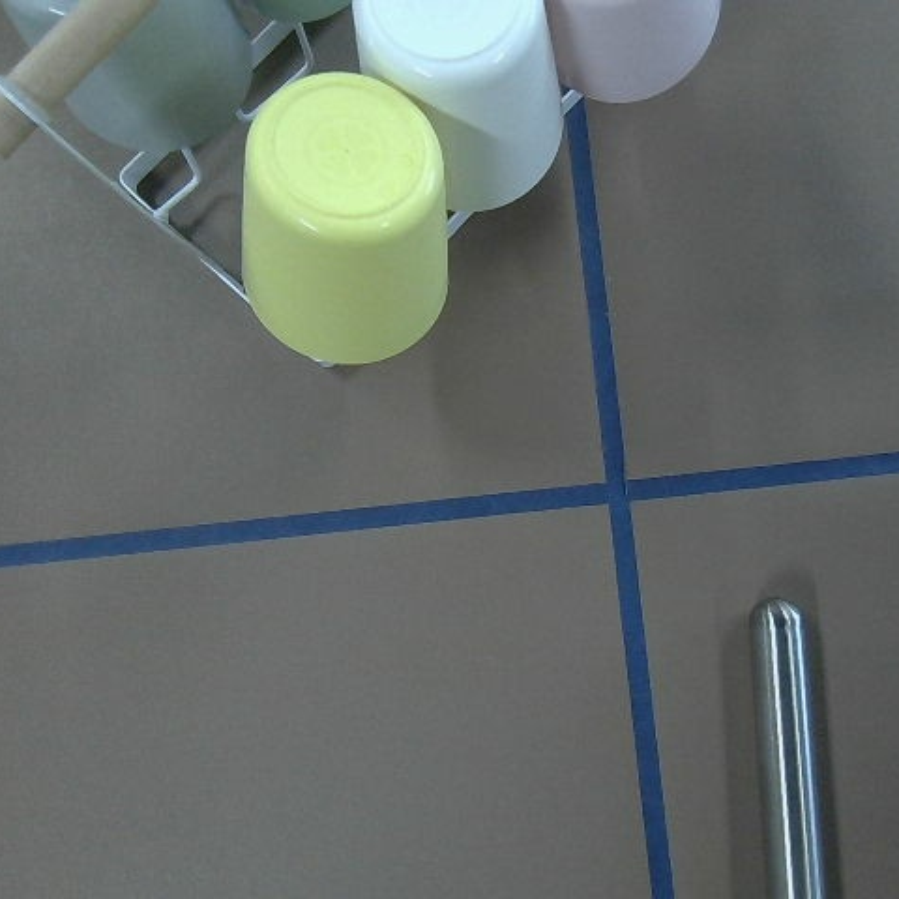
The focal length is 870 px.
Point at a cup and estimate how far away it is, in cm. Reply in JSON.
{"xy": [343, 195], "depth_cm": 25.2}
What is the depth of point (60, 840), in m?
0.39
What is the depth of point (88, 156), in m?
0.42
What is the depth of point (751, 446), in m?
0.41
